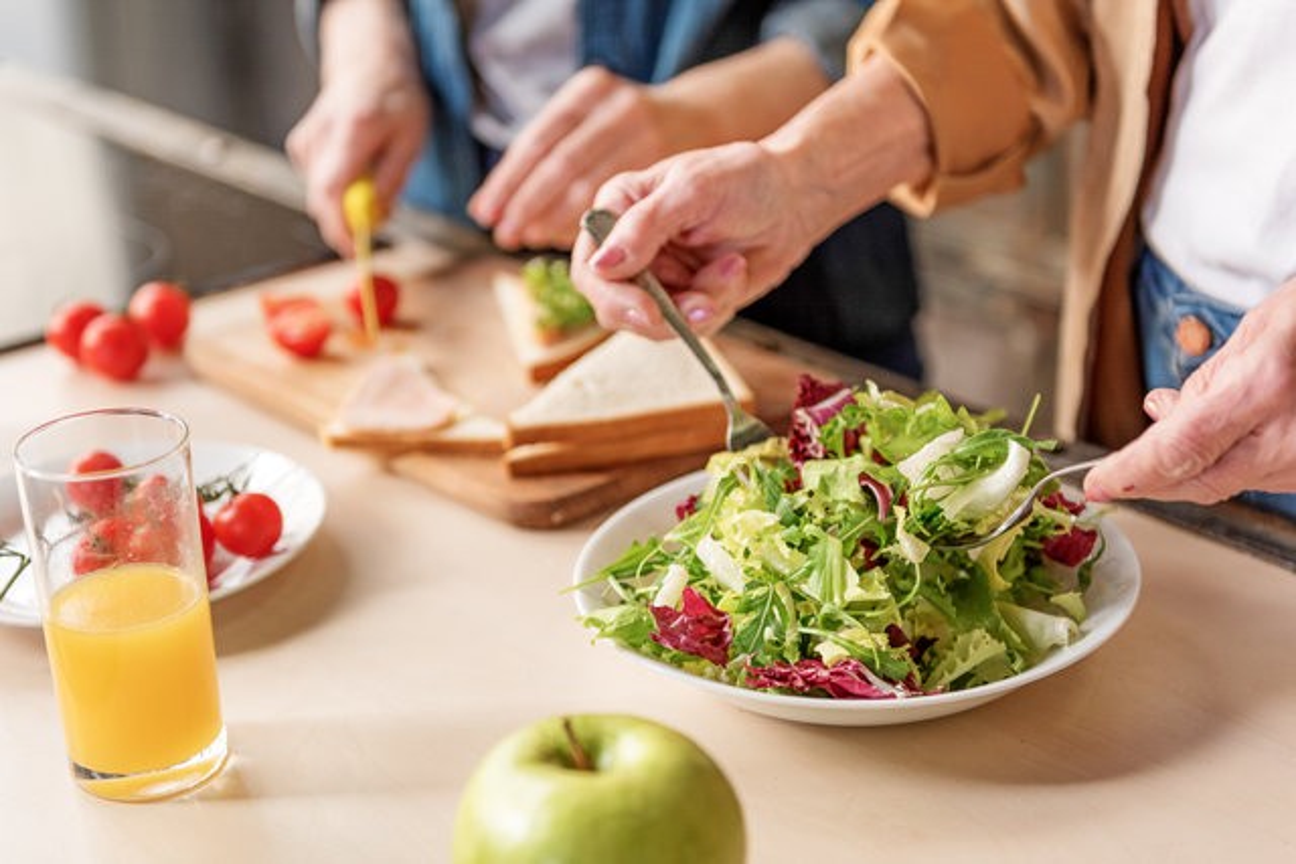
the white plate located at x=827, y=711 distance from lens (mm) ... 973
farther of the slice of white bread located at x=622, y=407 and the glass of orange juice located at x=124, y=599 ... slice of white bread
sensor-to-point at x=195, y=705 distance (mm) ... 988
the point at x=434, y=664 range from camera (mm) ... 1078
